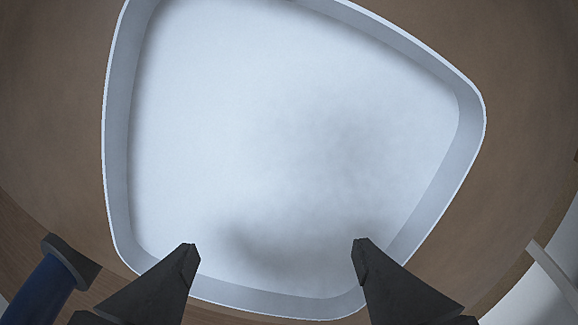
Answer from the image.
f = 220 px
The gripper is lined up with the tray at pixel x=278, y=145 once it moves 0.3 cm right and 4.0 cm up.
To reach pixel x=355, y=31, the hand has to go right.
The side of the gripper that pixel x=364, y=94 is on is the right.
